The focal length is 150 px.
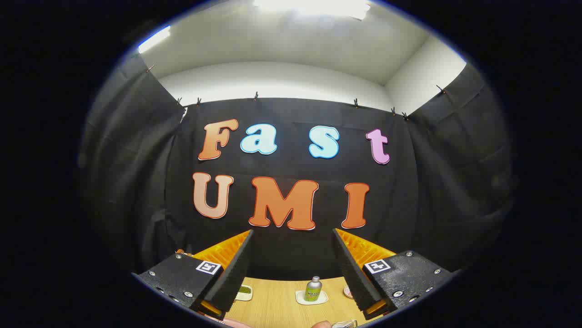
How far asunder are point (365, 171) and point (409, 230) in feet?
1.847

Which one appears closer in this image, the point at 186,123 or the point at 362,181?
the point at 362,181

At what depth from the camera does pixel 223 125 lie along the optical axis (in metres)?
0.850

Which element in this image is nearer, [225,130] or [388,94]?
[225,130]

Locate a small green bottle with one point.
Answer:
[313,288]

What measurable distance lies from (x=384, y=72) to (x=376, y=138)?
1.653 metres

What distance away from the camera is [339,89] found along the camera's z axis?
142.6 cm

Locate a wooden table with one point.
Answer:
[277,307]

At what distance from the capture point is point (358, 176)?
2.543 ft

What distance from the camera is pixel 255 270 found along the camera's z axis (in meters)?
0.607

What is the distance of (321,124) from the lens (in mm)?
853

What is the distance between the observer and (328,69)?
1.541 metres

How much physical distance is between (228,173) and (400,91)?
7.410 ft

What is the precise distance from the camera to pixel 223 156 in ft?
2.615

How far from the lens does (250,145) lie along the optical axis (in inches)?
31.68

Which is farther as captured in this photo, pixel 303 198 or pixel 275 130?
pixel 275 130

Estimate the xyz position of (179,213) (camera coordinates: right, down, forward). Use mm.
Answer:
(-730, 317, 704)

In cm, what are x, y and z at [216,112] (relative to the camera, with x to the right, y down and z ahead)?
(-55.8, -47.6, 89.4)

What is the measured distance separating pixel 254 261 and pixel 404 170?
109.2 centimetres
